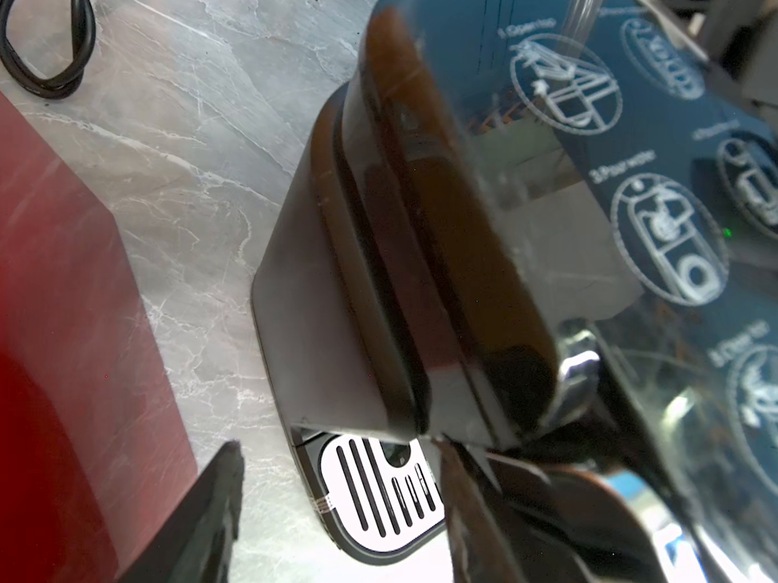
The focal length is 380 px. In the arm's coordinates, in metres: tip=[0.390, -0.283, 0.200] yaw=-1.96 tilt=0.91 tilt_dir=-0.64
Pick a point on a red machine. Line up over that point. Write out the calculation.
Red machine: pixel (15, 322)
Where the gripper would land: (263, 433)
Gap right in the picture ~ -0.092 m
Gap up in the picture ~ 0.034 m
Picture right, in the arm's axes = (cos(yaw), sin(yaw)) = (cos(-1.96), sin(-1.96)) = (-0.379, -0.925)
Picture up, in the arm's axes = (-sin(yaw), cos(yaw)) = (0.925, -0.379)
Move = gap right * picture right + gap up * picture up = -0.092 * (-0.379, -0.925) + 0.034 * (0.925, -0.379) = (0.066, 0.072) m
New position = tip + move = (0.390, -0.283) + (0.066, 0.072) = (0.456, -0.211) m
Distance to move = sqrt(0.066**2 + 0.072**2) = 0.098 m
Lined up to begin with (within 0.02 m)? 0.098 >= 0.02, so no
